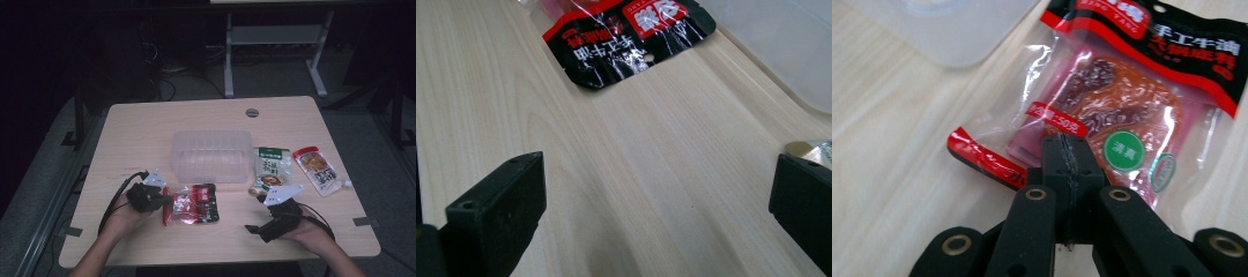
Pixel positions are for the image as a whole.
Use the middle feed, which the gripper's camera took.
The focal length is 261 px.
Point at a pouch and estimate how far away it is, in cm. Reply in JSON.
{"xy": [630, 36], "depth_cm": 19.0}
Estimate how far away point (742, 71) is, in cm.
17.8
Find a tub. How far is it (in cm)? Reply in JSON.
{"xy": [820, 54], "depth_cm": 13.0}
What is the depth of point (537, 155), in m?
0.087
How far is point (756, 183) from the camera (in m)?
0.135
